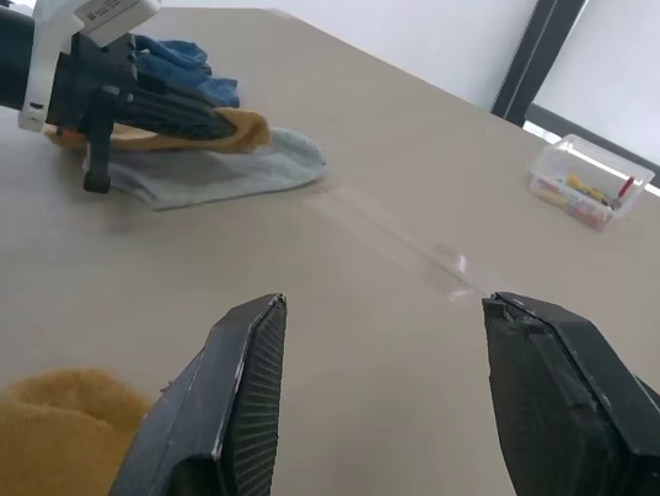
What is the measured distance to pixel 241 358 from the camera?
0.232 ft

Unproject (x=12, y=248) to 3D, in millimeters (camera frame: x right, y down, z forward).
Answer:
(-175, 0, 268)

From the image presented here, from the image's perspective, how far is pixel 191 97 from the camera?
1.082 feet

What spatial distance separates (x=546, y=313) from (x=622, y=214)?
454 mm

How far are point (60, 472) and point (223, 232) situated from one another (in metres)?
0.178

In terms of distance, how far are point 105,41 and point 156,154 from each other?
108 millimetres

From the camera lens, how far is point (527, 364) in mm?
74

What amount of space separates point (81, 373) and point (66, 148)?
0.216 meters

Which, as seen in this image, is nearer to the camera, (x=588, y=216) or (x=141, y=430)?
(x=141, y=430)

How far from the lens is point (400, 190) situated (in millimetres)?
427

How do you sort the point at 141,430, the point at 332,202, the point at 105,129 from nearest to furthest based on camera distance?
the point at 141,430
the point at 105,129
the point at 332,202

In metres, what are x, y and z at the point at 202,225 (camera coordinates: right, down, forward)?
(-0.084, -0.014, 0.322)

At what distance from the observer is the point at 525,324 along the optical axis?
0.077 meters

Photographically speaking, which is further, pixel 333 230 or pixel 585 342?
pixel 333 230

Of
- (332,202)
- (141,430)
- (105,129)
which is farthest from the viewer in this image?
(332,202)

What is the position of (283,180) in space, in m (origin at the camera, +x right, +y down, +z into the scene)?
(-0.036, -0.053, 0.381)

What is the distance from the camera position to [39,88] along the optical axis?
10.28 inches

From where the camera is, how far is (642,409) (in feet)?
0.195

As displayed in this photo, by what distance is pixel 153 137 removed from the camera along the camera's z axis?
34.9 cm

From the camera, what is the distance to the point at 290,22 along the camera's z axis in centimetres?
84.2

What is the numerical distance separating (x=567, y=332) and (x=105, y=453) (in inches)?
6.74

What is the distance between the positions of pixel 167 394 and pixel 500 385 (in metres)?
0.058

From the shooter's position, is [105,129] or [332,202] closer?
[105,129]
